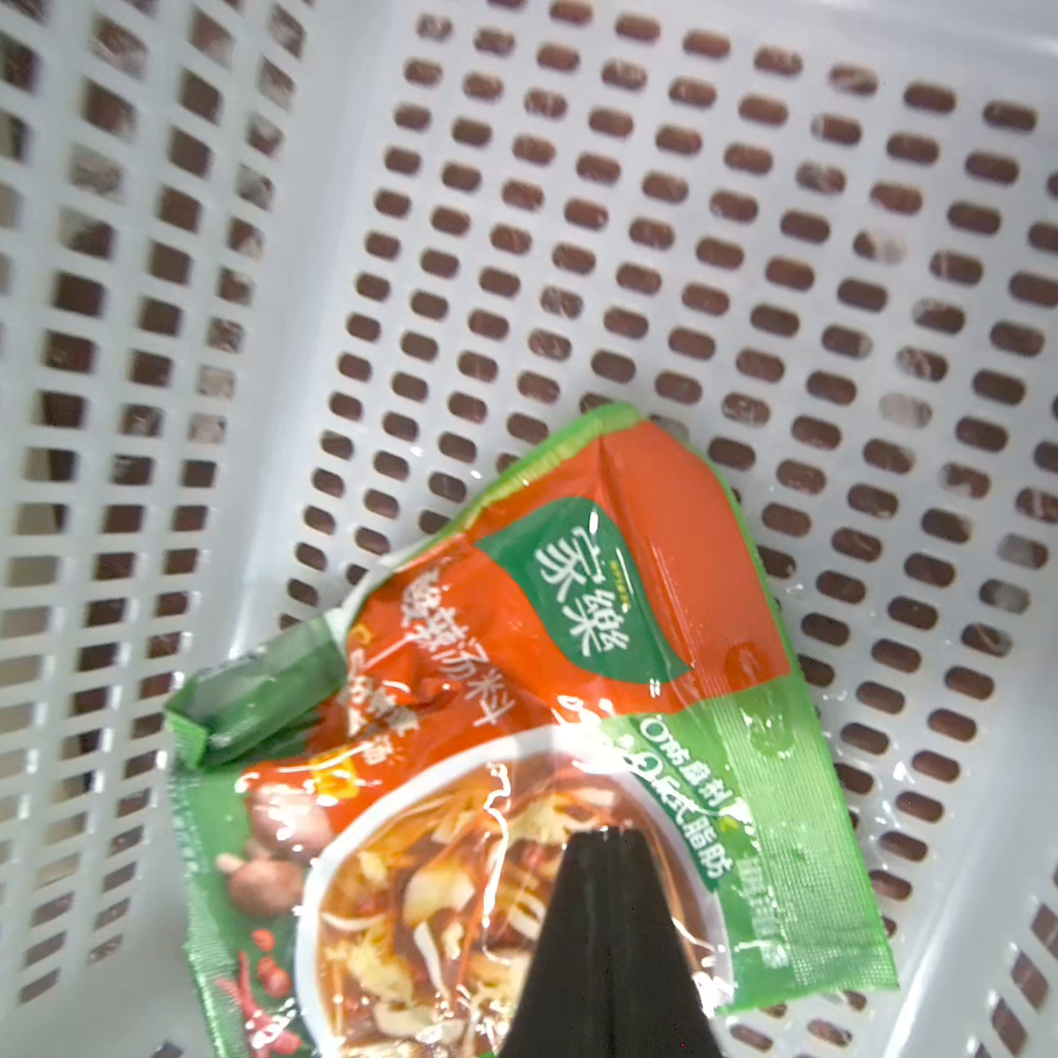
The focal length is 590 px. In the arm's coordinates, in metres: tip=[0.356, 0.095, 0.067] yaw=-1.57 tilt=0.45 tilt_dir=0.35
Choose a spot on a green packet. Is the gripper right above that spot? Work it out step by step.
Green packet: at (546, 681)
Going straight down, the gripper lands at: (633, 790)
Offset right in the image: about -0.018 m
Offset up in the image: about 0.020 m
Image right, in the arm's axes = (cos(yaw), sin(yaw)) = (cos(-1.57), sin(-1.57)) = (0.001, -1.000)
Image up, in the arm's axes = (-sin(yaw), cos(yaw)) = (1.000, 0.001)
Move = offset right * image right + offset up * image up = -0.018 * (0.001, -1.000) + 0.020 * (1.000, 0.001) = (0.020, 0.018) m
Target = tip + move = (0.356, 0.095) + (0.020, 0.018) = (0.376, 0.113) m
Distance to move = sqrt(0.020^2 + 0.018^2) = 0.027 m
Lined up (within 0.02 m)? 0.027 >= 0.02, so no
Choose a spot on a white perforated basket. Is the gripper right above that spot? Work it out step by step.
White perforated basket: at (1027, 273)
Going straight down, the gripper lands at: (633, 790)
Offset right in the image: about 0.077 m
Offset up in the image: about 0.097 m
Image right, in the arm's axes = (cos(yaw), sin(yaw)) = (cos(-1.57), sin(-1.57)) = (0.001, -1.000)
Image up, in the arm's axes = (-sin(yaw), cos(yaw)) = (1.000, 0.001)
Move = offset right * image right + offset up * image up = 0.077 * (0.001, -1.000) + 0.097 * (1.000, 0.001) = (0.097, -0.077) m
Target = tip + move = (0.356, 0.095) + (0.097, -0.077) = (0.453, 0.018) m
Distance to move = sqrt(0.097^2 + (-0.077)^2) = 0.124 m
Lined up (within 0.02 m)? 0.124 >= 0.02, so no
